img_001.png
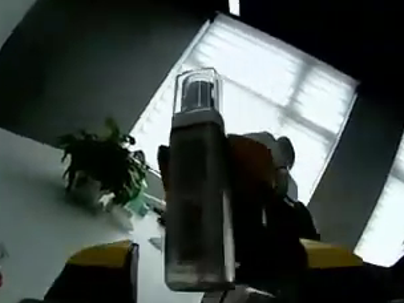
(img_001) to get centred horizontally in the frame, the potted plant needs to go right.
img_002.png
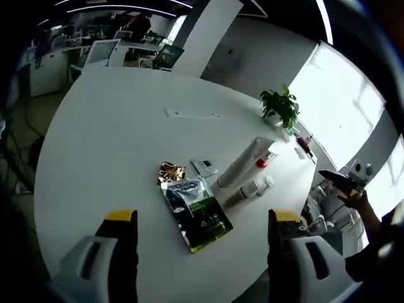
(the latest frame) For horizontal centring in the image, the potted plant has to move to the left.
